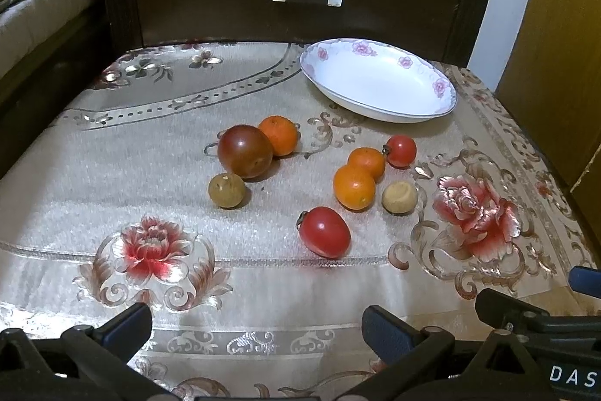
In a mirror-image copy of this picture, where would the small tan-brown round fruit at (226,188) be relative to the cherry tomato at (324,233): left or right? Right
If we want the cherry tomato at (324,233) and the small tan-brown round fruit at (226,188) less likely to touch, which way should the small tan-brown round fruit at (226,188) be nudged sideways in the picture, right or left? Left
